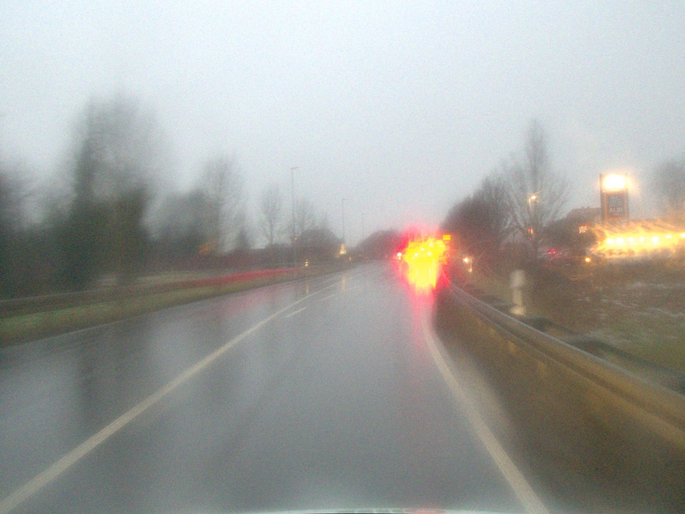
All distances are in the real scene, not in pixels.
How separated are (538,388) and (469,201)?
5312cm

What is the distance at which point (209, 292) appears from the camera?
28835mm

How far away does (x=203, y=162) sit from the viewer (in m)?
41.2

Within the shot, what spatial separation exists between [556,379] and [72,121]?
72.7 ft

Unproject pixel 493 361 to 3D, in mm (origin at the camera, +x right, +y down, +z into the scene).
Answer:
(2163, 1423, 9840)

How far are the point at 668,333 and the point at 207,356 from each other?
12330 mm

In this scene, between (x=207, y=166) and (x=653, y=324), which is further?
(x=207, y=166)

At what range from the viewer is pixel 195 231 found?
41.2 meters

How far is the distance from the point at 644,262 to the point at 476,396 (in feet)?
183

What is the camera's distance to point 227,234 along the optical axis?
4112 centimetres

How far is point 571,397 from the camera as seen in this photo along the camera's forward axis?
7820mm

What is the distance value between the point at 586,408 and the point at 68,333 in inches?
438

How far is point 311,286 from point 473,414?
46264 mm

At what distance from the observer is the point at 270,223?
56.2 m

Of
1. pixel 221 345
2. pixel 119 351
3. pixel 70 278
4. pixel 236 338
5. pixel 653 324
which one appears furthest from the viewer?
pixel 70 278

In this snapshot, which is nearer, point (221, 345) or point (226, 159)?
point (221, 345)

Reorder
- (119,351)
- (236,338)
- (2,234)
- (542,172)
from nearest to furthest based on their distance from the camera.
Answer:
(236,338) → (542,172) → (119,351) → (2,234)

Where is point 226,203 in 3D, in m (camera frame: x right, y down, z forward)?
(-6.92, -3.06, 41.36)

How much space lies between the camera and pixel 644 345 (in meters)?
14.8

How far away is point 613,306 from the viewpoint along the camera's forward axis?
2281 centimetres

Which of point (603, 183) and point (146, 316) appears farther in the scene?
point (603, 183)

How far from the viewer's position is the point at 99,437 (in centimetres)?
578

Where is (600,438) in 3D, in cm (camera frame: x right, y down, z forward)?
(225, 151, 598)
